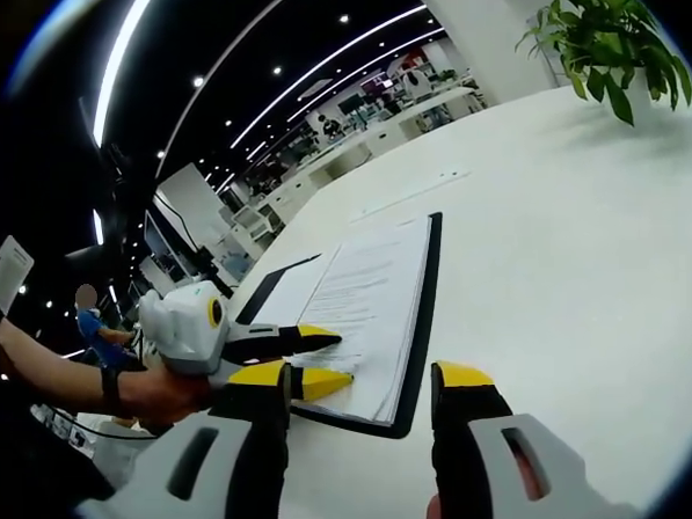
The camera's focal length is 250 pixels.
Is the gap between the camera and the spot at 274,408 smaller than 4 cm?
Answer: no
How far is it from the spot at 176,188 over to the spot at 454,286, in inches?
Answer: ~200 in
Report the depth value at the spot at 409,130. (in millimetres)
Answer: 2391 mm from the camera.
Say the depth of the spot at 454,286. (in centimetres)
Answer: It's about 24 cm away.
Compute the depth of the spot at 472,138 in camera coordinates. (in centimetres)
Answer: Its depth is about 55 cm.
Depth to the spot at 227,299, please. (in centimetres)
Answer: Roughly 80 cm.
